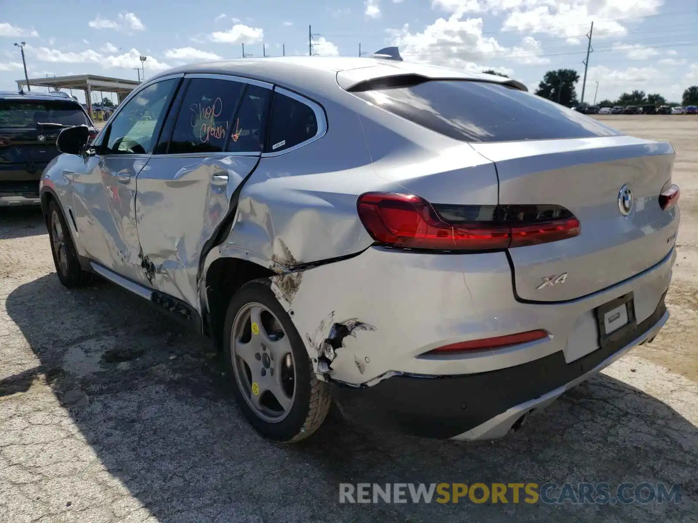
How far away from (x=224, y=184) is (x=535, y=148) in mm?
1413

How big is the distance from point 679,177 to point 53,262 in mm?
11259

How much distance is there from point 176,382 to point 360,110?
81.6 inches

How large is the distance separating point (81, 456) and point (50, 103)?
23.5 feet

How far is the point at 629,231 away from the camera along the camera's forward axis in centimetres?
223

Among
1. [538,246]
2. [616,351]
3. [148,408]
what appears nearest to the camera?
[538,246]

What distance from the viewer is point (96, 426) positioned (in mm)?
2885

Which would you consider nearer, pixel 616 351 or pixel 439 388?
pixel 439 388

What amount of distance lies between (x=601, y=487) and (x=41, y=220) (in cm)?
842

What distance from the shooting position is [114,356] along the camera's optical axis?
12.2 ft

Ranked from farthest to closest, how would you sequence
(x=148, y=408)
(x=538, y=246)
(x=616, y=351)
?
(x=148, y=408) > (x=616, y=351) > (x=538, y=246)

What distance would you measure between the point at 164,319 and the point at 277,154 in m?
2.36

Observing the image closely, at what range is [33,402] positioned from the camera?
315 cm

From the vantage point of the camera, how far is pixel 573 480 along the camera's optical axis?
2441 millimetres

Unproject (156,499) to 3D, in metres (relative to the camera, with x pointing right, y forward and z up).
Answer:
(-0.82, 2.33, -1.01)

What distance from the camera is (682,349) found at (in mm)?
3629

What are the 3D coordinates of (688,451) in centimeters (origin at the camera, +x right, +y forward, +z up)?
(161, 260, -90)

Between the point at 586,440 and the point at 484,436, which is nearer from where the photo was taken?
the point at 484,436

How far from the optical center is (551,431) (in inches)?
110

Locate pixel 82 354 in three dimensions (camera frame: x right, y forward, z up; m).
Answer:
(-1.82, 3.75, -0.64)

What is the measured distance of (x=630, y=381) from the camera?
327cm

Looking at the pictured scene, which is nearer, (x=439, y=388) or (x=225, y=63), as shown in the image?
(x=439, y=388)

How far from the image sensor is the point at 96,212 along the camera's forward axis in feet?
13.1
